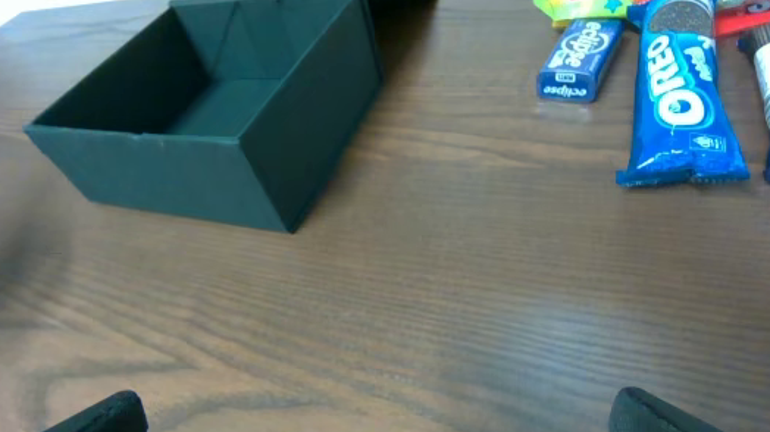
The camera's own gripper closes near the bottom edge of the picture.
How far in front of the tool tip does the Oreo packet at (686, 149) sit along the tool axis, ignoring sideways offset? approximately 17.2cm
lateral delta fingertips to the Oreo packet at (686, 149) 16.1cm to the right
